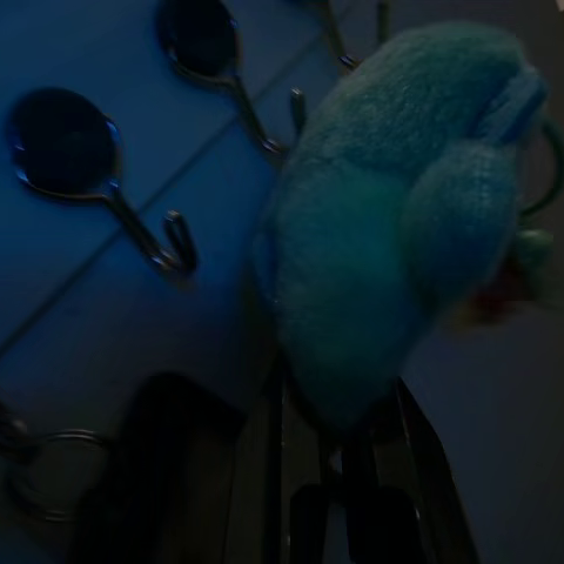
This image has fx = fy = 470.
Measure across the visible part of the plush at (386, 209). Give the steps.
Physical size ≈ 6.3 cm
Edges: (277, 331), (524, 56)
Size in the image = √((524 − 277)² + (331 − 56)²) = 370 px
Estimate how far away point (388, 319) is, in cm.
6.7
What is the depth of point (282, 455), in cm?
6.8
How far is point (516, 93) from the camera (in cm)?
7.3
